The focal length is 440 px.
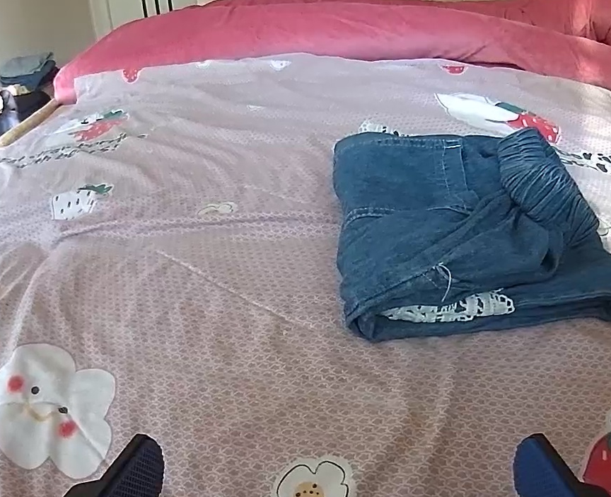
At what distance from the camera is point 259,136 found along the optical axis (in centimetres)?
45.6

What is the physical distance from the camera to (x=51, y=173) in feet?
1.505

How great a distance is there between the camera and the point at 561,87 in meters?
0.615

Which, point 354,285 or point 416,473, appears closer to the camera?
point 416,473

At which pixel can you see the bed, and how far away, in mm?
[210,310], 243 mm

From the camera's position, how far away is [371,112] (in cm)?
50.3

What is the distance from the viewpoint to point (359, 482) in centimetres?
15.5

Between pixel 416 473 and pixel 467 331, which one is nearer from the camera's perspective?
pixel 416 473

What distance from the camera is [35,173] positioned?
0.469 metres

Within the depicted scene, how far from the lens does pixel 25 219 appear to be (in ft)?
1.207

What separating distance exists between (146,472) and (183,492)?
0.085m

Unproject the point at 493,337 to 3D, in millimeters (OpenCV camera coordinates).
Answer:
(96, 43, 204)

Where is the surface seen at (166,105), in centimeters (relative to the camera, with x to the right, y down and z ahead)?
(-20.7, -21.8, 60.8)

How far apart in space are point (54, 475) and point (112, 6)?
3677 millimetres

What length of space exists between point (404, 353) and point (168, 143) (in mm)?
385

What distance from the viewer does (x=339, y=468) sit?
16.1 cm
